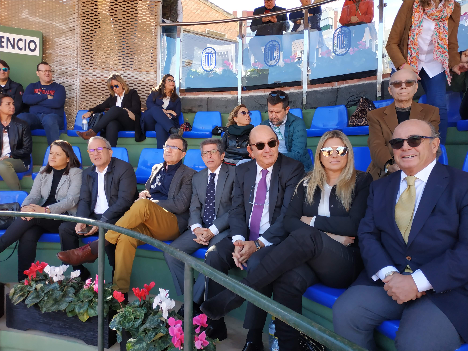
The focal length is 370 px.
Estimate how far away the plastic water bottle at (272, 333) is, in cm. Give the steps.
Opposite edges: (272, 316), (276, 350)
True size ≈ 19.2 cm
Apparent size = sqrt((276 - 272)^2 + (350 - 316)^2) = 34 px
Depth = focal length * true size / apparent size = 370 * 19.2 / 34 = 208.9 cm
